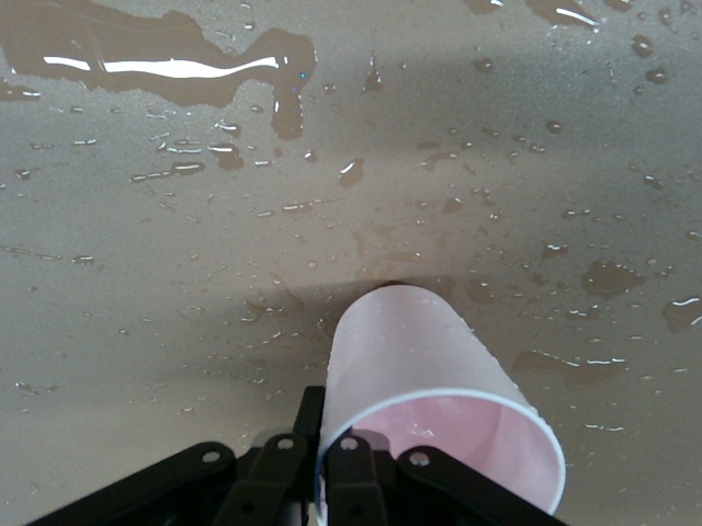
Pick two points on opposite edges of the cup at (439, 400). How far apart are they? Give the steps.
Physical span ≈ 6.0 cm
Edge pixels: (325, 405), (523, 397)
Span in the image = √((523 - 325)² + (405 - 397)²) = 198 px
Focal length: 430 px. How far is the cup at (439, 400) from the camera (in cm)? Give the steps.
Depth = focal length · physical span / span in the image = 430 · 6.0 / 198 = 13.0 cm
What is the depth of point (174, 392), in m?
0.217
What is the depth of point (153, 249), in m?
0.187
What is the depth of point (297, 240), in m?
0.184
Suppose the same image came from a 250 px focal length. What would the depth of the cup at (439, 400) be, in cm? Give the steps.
Depth = focal length · physical span / span in the image = 250 · 6.0 / 198 = 7.6 cm
